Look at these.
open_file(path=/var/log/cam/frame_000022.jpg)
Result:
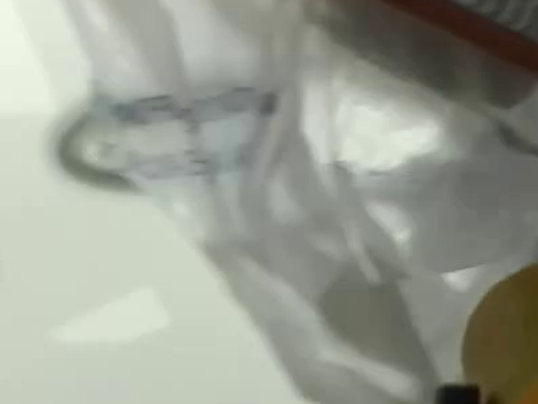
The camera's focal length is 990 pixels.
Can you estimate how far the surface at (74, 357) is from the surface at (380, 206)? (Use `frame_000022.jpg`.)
My estimate is 0.103 m.
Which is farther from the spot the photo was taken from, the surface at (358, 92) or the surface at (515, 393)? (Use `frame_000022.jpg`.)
The surface at (358, 92), it's more distant.
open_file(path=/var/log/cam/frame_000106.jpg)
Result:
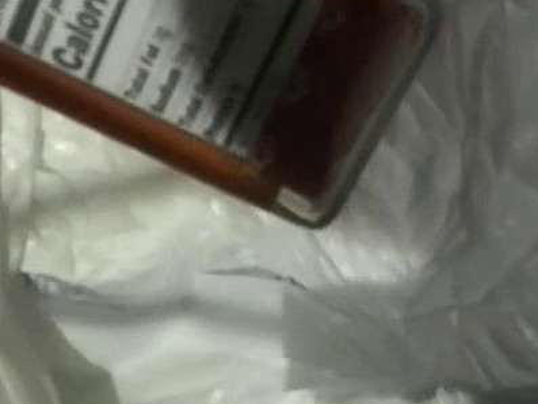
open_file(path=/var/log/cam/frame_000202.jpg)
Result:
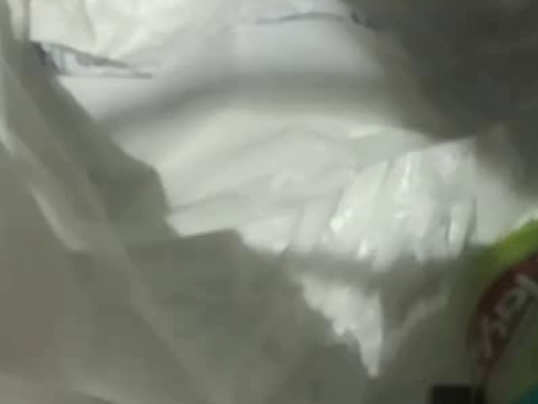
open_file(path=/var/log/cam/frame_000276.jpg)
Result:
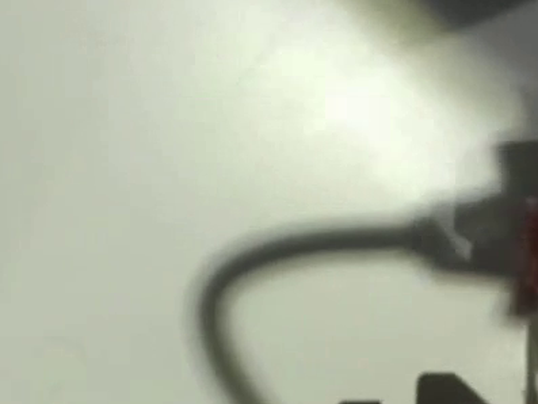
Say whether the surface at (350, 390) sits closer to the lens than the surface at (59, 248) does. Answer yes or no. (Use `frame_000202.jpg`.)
no
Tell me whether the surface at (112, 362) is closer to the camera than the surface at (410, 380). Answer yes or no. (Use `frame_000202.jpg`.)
yes
